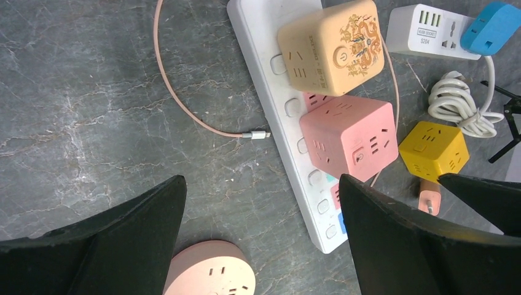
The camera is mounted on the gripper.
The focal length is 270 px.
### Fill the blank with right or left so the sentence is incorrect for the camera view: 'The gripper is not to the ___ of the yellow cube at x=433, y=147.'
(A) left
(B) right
(A)

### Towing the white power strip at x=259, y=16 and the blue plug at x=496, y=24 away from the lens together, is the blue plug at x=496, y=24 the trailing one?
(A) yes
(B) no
(B)

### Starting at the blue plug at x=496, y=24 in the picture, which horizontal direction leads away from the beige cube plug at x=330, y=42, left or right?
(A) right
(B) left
(A)

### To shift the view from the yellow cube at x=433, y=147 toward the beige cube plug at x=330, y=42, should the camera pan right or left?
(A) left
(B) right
(A)

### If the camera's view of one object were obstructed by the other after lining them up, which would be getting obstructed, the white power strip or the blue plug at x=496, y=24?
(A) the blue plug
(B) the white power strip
(A)

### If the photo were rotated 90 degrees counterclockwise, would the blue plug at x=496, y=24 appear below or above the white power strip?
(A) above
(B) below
(A)

